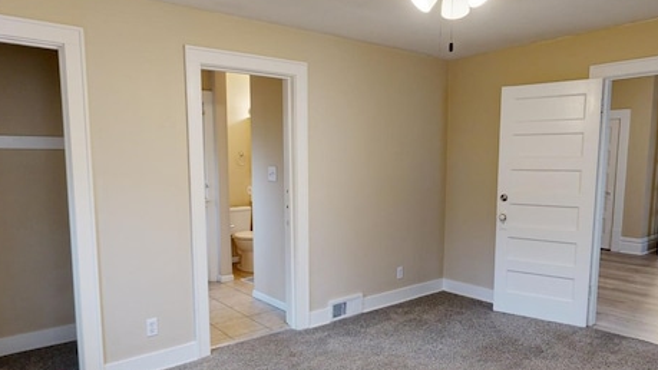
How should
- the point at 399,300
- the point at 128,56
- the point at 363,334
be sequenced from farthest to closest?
the point at 399,300 > the point at 363,334 > the point at 128,56

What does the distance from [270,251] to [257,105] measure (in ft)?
4.48

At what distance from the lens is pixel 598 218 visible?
3725 millimetres

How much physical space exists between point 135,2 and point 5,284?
85.4 inches

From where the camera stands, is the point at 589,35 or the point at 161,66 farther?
the point at 589,35

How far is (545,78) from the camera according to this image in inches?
158

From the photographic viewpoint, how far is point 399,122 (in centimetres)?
434

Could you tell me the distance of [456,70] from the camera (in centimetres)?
469

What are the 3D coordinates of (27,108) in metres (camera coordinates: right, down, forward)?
(-2.14, -0.54, 3.32)

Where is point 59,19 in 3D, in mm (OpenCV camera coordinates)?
(-1483, -906, 2608)

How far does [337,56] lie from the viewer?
3.85 metres

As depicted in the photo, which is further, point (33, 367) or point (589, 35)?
point (589, 35)

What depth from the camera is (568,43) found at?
386 cm

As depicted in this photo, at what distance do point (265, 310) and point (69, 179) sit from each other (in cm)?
216

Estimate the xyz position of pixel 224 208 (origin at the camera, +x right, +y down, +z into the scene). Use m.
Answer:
(-1.18, 0.27, 5.24)

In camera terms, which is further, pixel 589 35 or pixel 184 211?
pixel 589 35

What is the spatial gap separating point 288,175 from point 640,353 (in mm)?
2841

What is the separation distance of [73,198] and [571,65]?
377 cm

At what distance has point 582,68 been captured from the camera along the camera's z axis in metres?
3.79

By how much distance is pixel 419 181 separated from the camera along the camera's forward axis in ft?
15.0

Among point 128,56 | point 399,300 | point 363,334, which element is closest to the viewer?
point 128,56

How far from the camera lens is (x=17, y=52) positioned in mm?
3284

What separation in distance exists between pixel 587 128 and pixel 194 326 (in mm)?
3295
